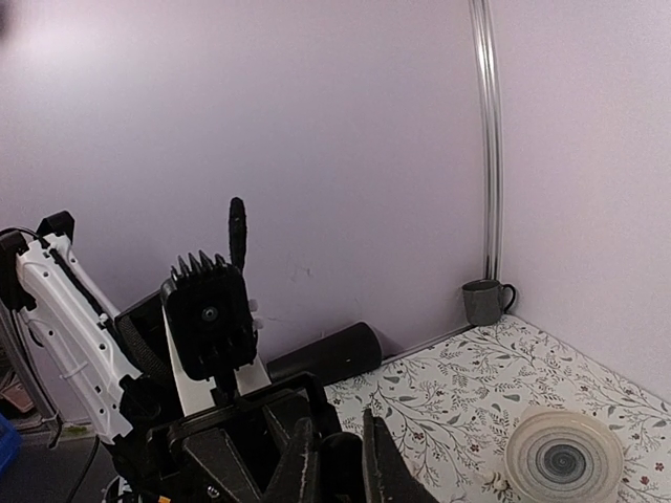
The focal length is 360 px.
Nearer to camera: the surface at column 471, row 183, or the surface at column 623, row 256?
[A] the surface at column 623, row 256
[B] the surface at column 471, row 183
A
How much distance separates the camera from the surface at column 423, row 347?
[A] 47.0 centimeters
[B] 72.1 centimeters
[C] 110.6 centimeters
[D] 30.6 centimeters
B
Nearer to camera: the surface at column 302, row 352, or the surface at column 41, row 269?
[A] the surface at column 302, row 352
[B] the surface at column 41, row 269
B
